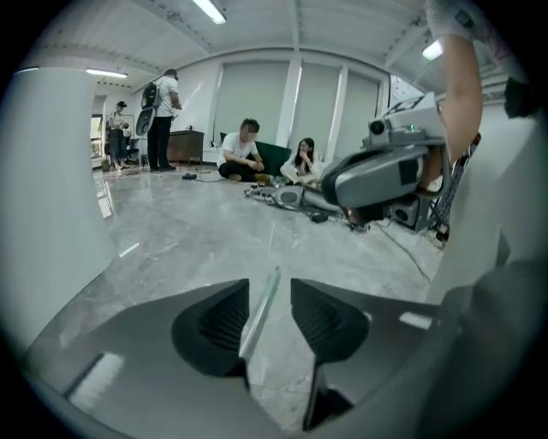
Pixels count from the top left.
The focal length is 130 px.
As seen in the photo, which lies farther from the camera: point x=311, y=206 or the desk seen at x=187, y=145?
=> the desk seen at x=187, y=145
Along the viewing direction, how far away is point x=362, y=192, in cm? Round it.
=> approx. 8 cm
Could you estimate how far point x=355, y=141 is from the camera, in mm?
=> approx. 2046 mm
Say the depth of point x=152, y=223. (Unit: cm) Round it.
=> approx. 47 cm
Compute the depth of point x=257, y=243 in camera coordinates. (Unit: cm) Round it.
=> approx. 50 cm
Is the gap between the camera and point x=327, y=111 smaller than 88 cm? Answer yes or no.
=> no
